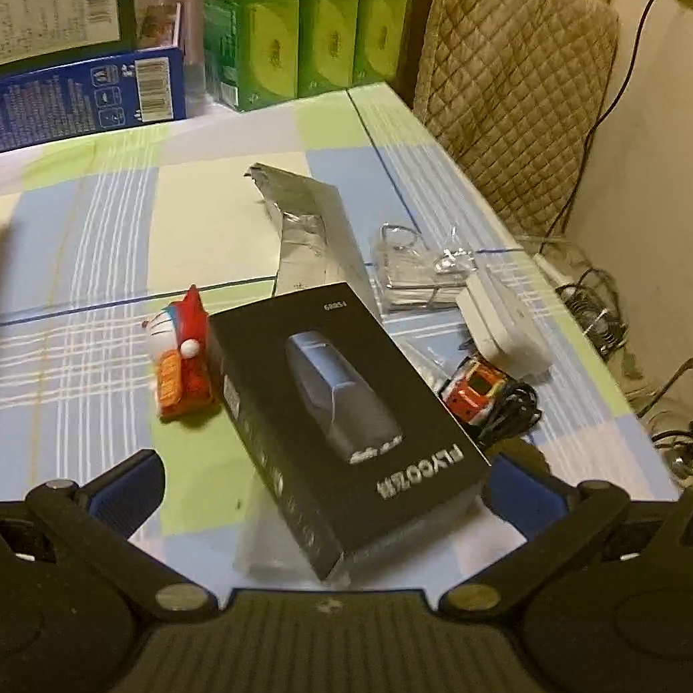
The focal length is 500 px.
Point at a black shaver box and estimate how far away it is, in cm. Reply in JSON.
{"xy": [343, 437], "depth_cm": 20.0}
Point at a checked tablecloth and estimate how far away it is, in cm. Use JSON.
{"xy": [76, 324], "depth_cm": 32.4}
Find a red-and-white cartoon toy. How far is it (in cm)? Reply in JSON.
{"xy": [181, 359], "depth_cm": 26.4}
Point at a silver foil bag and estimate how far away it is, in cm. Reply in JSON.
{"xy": [308, 224], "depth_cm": 32.2}
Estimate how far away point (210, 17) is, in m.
0.47
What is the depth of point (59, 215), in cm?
39.8
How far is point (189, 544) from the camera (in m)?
0.24
